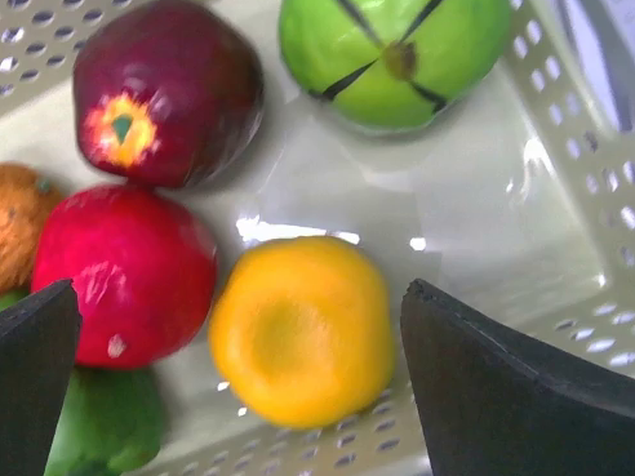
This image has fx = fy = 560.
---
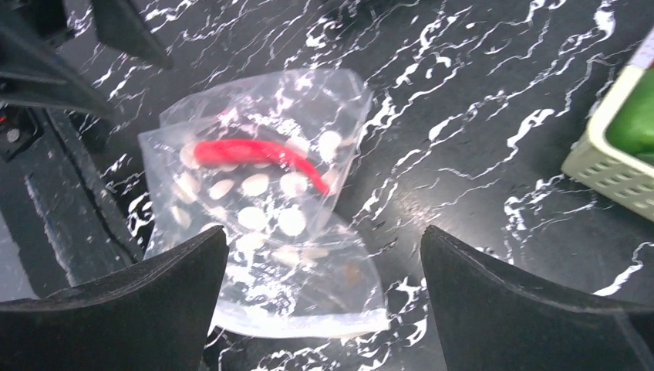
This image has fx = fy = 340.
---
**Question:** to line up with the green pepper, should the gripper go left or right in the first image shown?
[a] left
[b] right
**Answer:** a

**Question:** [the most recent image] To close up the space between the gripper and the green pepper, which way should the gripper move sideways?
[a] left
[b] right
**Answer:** b

